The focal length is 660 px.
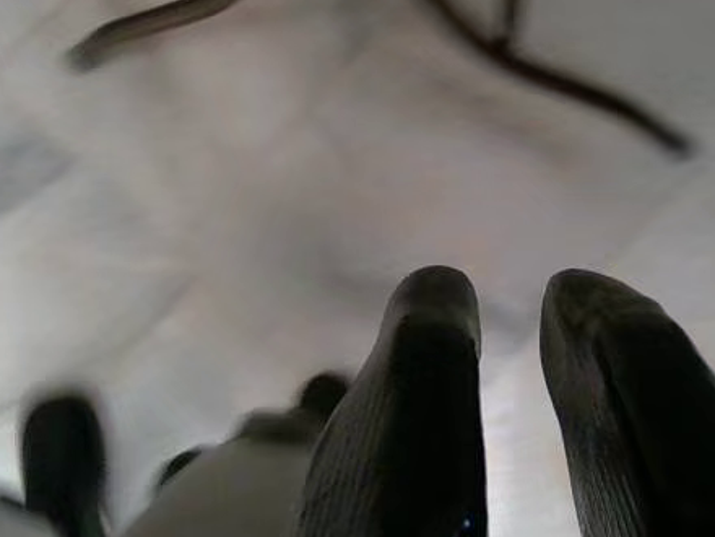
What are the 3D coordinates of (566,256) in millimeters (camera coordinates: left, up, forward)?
(-218, 13, 667)

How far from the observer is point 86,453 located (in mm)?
624

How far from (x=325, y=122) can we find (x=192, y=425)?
330 millimetres

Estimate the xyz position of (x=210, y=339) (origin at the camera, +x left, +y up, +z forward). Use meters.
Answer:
(0.143, -0.069, 0.661)

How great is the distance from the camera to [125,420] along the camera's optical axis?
661 millimetres

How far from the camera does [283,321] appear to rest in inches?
25.79

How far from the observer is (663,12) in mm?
766

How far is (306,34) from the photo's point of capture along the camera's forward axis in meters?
0.710

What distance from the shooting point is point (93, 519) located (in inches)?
23.61

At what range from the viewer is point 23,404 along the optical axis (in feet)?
2.205

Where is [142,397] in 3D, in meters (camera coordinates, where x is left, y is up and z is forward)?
(0.208, -0.125, 0.661)

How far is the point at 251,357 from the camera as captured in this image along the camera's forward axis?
0.655 metres

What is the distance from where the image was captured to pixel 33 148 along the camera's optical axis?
2.323 ft
